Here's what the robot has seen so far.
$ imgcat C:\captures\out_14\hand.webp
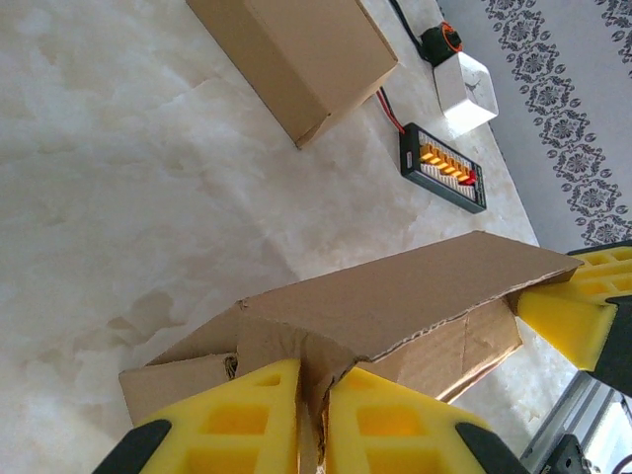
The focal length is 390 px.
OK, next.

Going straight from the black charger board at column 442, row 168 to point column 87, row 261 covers 386 millimeters.
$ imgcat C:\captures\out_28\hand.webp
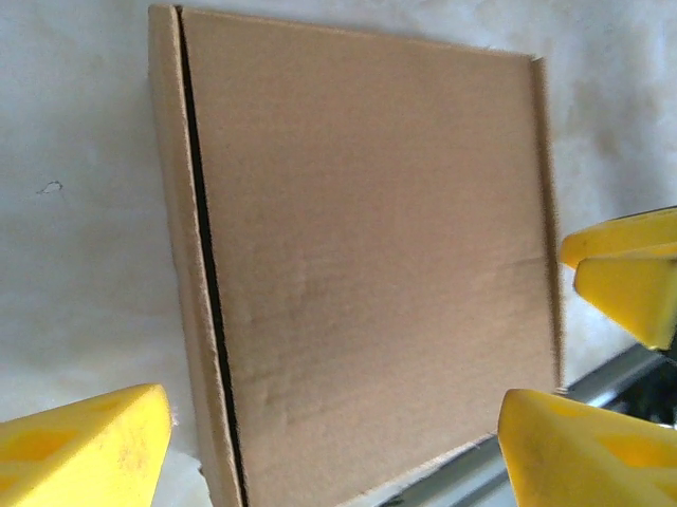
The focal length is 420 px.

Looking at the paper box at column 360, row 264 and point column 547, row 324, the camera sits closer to the paper box at column 360, row 264.
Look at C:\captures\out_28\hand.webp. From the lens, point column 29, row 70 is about 134 millimeters away.
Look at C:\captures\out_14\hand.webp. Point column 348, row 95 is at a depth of 339 millimeters.
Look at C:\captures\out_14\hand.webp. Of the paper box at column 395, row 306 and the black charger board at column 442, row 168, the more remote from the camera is the black charger board.
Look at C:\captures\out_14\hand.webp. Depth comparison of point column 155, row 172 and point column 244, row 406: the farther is point column 155, row 172.
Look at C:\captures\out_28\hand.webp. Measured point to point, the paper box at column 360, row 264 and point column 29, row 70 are 125 millimeters apart.
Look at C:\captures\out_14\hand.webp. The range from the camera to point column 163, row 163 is 275 millimeters.
